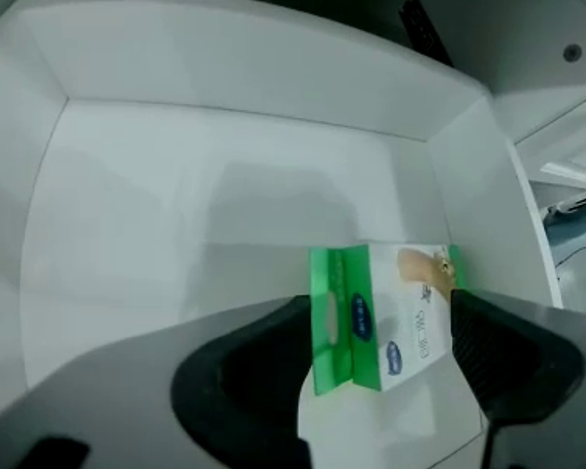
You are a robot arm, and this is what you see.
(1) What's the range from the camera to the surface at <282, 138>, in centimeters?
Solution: 16.2cm.
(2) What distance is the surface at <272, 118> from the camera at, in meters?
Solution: 0.161m.
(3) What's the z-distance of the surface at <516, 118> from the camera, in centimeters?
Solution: 11.1cm.
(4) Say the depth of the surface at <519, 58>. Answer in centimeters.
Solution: 9.0cm.
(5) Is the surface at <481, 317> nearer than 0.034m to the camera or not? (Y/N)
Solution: N.
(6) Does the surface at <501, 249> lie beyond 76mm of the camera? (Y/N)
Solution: Y.
